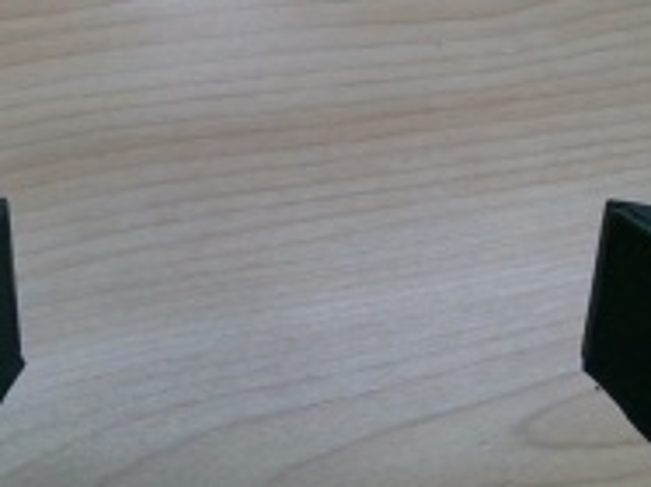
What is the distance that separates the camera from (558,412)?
0.519 ft

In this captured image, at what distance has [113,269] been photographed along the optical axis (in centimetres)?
15.1

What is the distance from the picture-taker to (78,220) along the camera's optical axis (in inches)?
6.08

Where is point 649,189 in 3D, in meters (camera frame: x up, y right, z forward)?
(0.013, 0.077, 0.192)

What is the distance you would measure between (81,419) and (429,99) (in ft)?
0.371

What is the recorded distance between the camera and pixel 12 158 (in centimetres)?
15.8

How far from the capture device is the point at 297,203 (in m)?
0.168

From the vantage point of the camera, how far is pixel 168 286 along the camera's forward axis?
0.152m

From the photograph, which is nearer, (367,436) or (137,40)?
(367,436)

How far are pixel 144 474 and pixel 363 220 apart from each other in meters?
0.071

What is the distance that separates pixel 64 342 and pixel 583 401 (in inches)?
4.09

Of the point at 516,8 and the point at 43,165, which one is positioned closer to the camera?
the point at 43,165

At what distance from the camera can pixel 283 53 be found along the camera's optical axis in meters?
0.189

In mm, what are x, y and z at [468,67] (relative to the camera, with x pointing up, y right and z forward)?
(46, 36, 200)

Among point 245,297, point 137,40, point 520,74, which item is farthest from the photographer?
point 520,74

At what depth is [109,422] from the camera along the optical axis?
0.137 meters

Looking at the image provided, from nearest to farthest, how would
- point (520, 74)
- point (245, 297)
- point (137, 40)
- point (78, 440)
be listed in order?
1. point (78, 440)
2. point (245, 297)
3. point (137, 40)
4. point (520, 74)

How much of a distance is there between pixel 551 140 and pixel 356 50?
2.10 inches

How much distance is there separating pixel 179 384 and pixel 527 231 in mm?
87

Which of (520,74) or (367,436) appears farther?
(520,74)

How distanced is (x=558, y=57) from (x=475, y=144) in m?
0.043

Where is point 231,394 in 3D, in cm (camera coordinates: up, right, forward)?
(-2.9, -1.8, 14.5)

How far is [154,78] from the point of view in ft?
0.579
